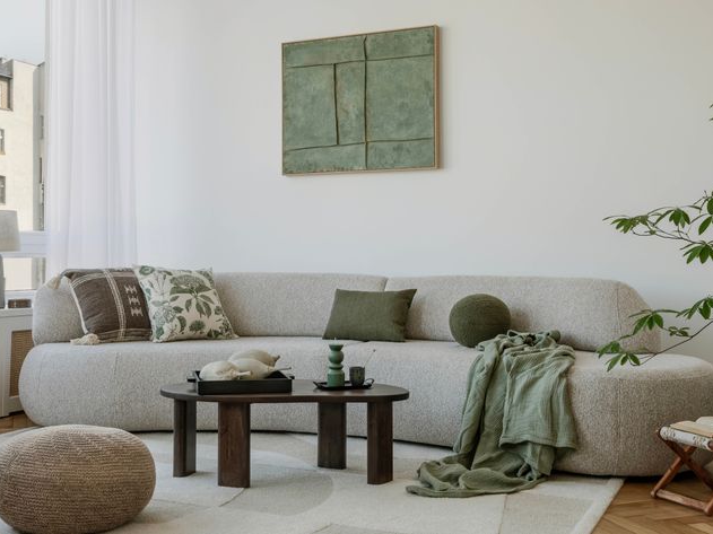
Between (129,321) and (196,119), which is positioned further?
(196,119)

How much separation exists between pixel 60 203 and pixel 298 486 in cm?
290

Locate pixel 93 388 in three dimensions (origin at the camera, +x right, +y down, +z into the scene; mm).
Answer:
(-1317, 611, 4452)

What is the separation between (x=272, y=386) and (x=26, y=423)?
6.42 ft

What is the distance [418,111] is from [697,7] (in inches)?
63.9

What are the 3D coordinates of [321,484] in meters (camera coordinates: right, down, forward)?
(-0.14, 0.86, 3.47)

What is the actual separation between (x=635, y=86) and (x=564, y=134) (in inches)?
17.8

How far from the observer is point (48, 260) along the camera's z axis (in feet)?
18.0

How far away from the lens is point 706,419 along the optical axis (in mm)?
3252

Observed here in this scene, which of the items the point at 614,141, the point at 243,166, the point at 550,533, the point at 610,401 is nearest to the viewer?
the point at 550,533

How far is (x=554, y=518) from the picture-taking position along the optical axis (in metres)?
3.01

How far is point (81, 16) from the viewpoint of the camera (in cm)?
569

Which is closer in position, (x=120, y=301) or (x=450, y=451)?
(x=450, y=451)

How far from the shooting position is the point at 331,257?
18.1ft

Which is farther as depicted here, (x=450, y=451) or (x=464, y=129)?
(x=464, y=129)

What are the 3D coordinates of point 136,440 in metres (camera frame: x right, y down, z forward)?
(-0.75, 0.60, 3.04)

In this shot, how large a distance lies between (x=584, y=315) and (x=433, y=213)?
4.15 feet

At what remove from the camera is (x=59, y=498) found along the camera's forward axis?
9.17ft

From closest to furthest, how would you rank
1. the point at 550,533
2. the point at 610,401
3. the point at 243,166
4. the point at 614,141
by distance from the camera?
the point at 550,533 < the point at 610,401 < the point at 614,141 < the point at 243,166

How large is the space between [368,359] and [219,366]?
1017 millimetres

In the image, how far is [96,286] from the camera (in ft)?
15.7

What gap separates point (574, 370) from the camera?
3.67 meters

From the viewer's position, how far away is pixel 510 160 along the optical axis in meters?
5.02
